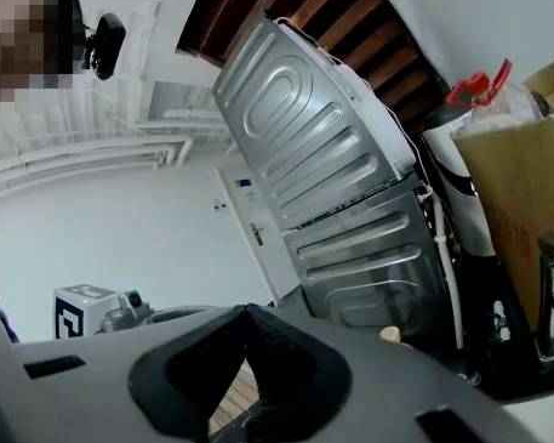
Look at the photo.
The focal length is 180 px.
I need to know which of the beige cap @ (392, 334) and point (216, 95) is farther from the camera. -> point (216, 95)
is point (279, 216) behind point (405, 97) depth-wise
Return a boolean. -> False
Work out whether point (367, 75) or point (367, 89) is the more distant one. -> point (367, 75)
